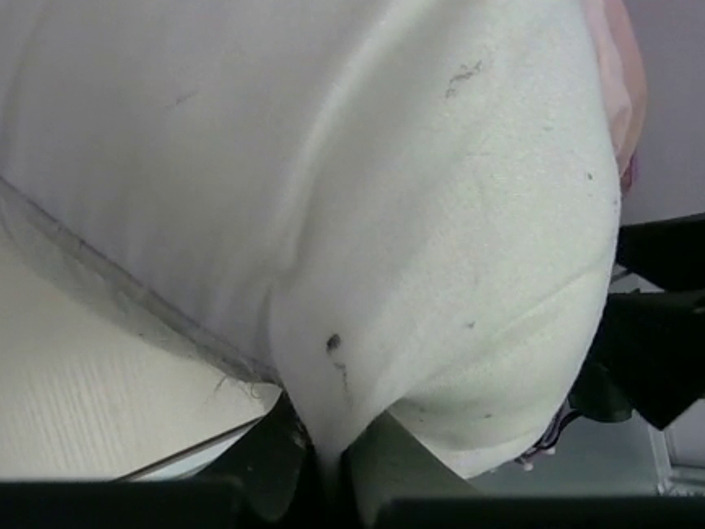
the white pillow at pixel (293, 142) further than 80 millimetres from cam Yep.
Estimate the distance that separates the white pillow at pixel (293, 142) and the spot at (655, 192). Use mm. 797 millimetres.
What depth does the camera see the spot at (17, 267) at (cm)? 35.6 centimetres.
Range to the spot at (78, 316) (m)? 0.375 metres.
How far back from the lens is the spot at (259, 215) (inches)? 4.8 inches.
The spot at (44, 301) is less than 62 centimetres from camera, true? Yep.
